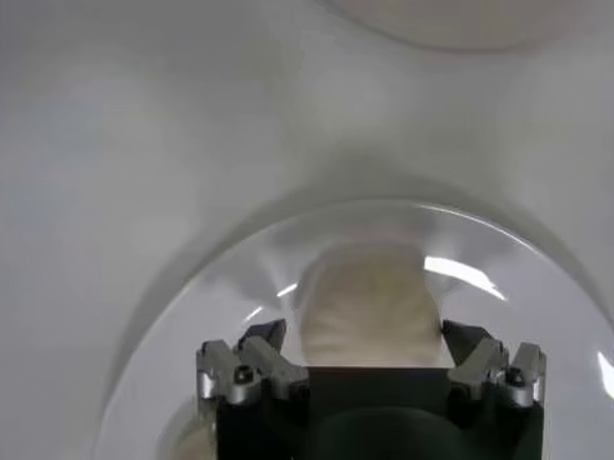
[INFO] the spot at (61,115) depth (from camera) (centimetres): 26
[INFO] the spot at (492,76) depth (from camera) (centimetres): 26
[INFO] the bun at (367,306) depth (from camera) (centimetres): 24
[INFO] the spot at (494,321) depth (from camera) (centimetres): 24
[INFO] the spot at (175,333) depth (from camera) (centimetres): 23
